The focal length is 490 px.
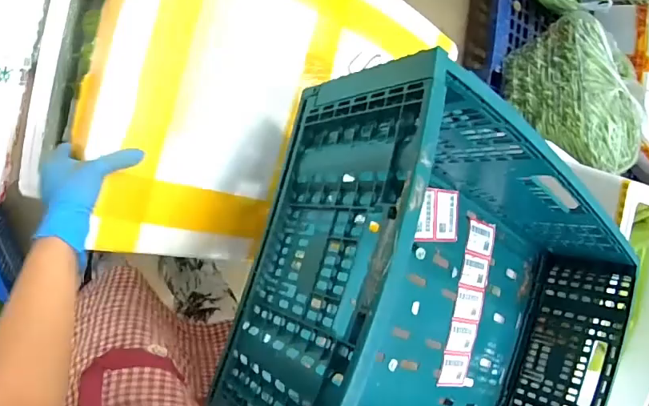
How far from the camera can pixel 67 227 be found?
1.429 ft

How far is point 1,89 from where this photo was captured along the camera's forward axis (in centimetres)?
55.9

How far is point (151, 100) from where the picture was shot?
500mm

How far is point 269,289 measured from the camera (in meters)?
0.522

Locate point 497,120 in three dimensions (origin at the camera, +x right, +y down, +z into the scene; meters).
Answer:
(0.177, -0.084, 0.466)

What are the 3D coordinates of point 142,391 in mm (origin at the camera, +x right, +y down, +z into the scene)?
(-182, 196, 459)

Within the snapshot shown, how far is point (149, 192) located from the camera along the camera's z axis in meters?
0.526

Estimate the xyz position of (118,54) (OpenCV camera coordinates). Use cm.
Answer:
(-20.4, -16.3, 47.2)

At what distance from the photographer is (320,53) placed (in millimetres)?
655

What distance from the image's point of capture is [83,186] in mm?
459

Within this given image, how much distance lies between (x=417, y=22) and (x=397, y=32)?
0.192 feet

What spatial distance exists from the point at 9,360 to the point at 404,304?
50.7 centimetres

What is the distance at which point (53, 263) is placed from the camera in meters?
0.392

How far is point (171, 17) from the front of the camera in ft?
1.599
